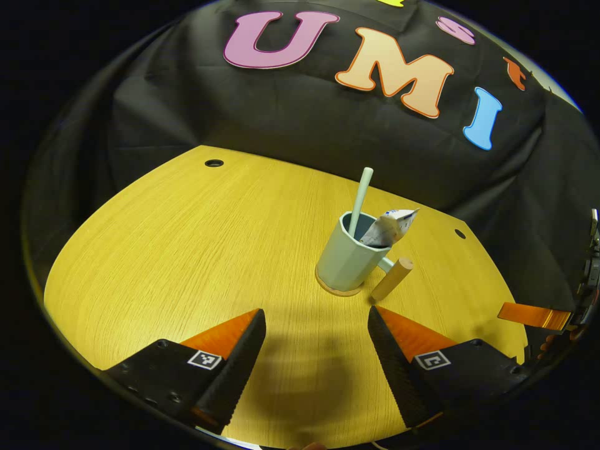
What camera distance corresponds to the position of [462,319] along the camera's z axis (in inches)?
10.36

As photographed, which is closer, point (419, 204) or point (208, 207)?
point (208, 207)

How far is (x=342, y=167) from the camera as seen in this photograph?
577 mm

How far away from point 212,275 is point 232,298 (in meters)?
0.050

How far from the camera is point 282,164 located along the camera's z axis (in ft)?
1.965

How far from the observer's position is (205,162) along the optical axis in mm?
518

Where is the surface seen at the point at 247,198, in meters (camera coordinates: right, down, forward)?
(-0.117, -0.067, 0.432)

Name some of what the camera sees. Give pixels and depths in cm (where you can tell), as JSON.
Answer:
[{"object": "crumpled white toothpaste tube", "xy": [388, 226]}, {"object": "yellow wooden desktop", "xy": [182, 249], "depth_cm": 28.4}, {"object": "light green toothbrush", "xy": [361, 190]}, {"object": "round tan coaster", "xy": [336, 292], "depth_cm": 27.7}, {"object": "wooden handle", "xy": [393, 280], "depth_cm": 22.7}]

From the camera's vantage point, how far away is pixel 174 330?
18.0 cm

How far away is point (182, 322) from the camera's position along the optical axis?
0.194 m

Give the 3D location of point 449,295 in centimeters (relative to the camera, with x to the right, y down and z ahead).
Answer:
(31.3, 17.0, 31.3)

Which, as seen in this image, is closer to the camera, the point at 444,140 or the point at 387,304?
the point at 387,304

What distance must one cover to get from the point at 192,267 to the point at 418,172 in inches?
25.91

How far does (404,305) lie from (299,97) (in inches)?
23.40

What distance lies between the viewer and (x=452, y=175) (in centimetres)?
50.8

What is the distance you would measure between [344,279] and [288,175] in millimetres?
386

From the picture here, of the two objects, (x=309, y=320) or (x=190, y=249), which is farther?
(x=190, y=249)

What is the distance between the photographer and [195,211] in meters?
0.361
